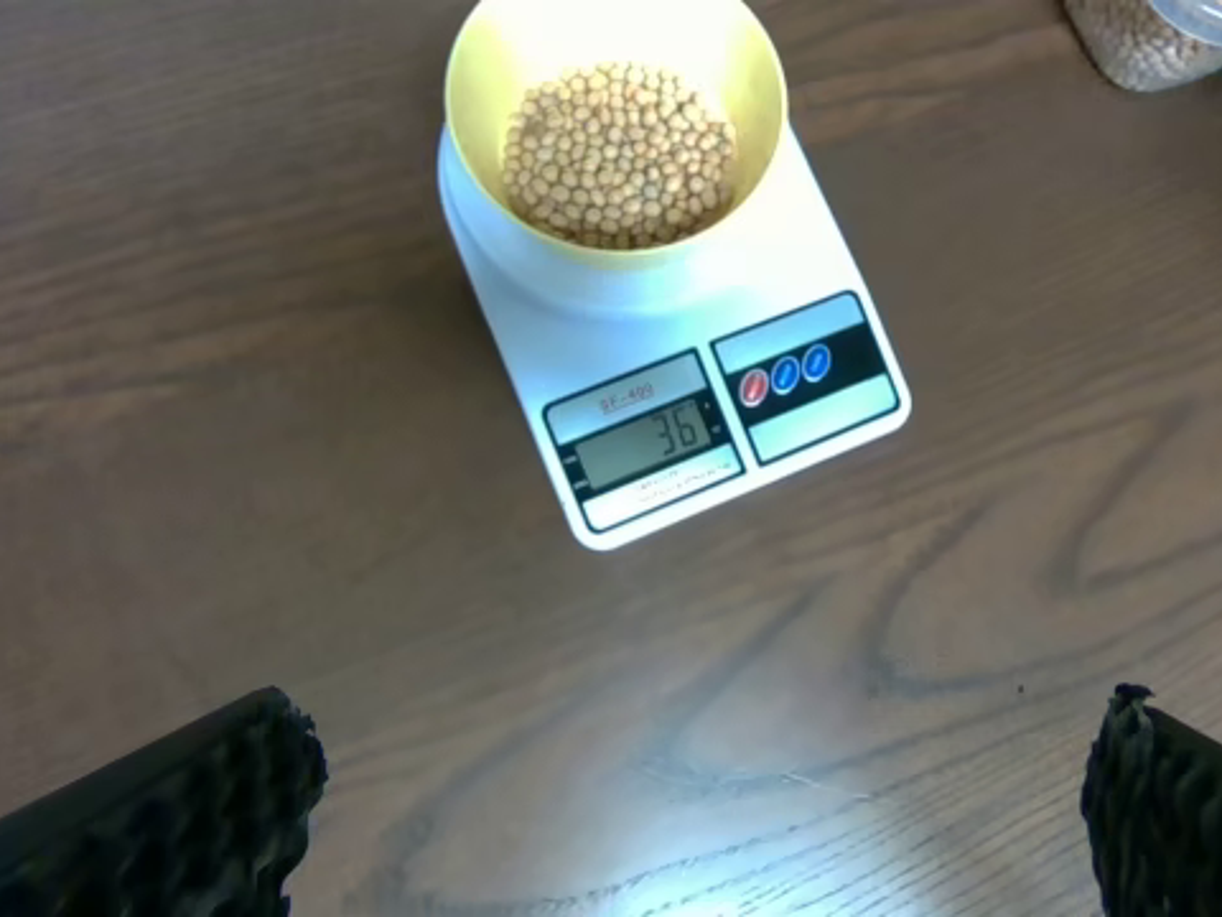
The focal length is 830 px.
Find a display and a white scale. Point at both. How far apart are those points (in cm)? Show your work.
Display: at (645, 444), depth ≈ 33.0 cm
White scale: at (701, 368), depth ≈ 33.5 cm
Offset across the image ≈ 3.8 cm
Depth offset = 33.5 - 33.0 = 0.5 cm
Straight-line distance = √(offset across the image² + depth offset²) = √(3.8² + 0.5²) = 3.8 cm
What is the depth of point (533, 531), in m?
0.337
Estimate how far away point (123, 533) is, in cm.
32.0
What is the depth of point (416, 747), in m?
0.317
